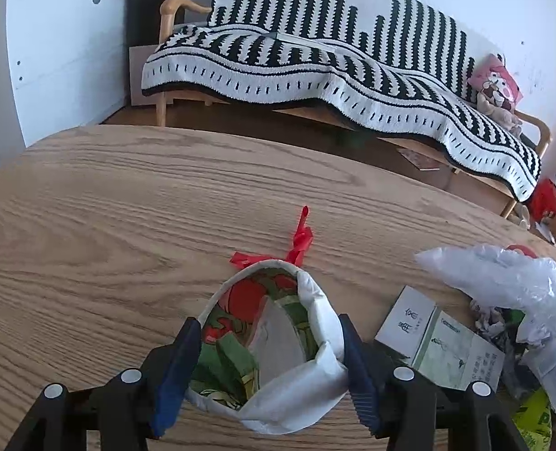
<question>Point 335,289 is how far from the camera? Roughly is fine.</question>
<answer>approx. 18 cm</answer>
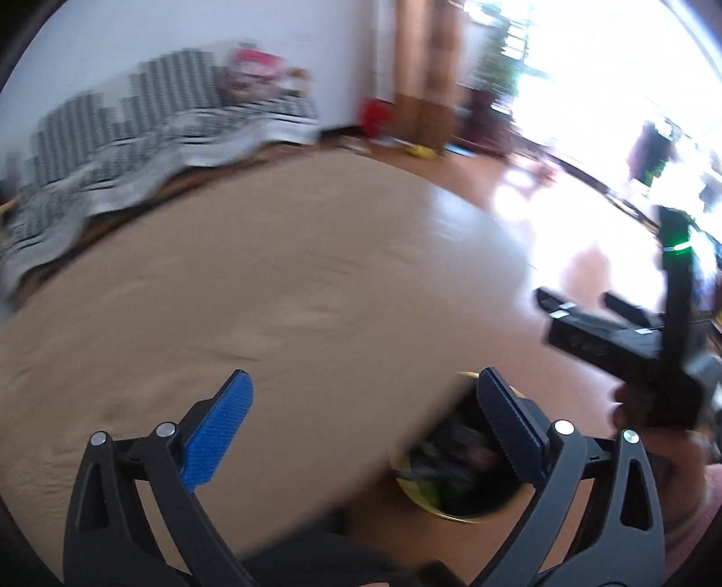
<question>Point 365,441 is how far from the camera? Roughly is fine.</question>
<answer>approx. 18 cm</answer>
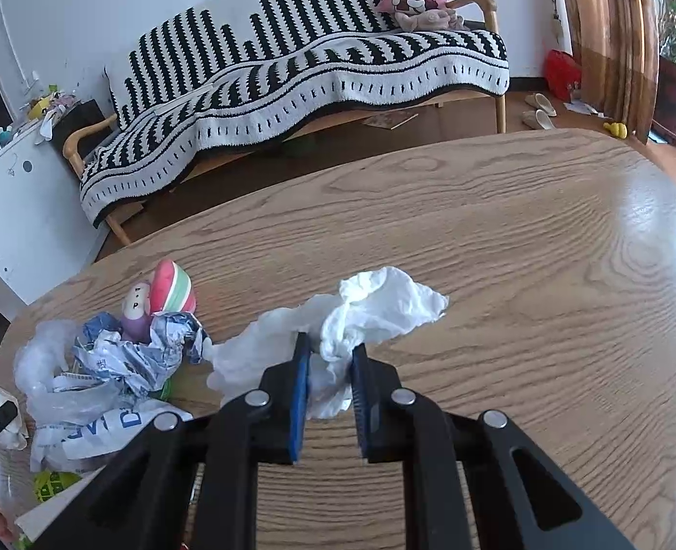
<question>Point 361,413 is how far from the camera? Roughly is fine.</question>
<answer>approx. 8 cm</answer>
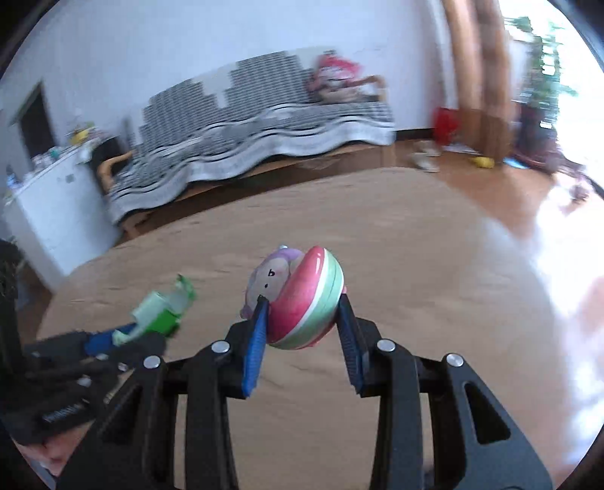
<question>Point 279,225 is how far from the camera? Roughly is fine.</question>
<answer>approx. 40 cm</answer>
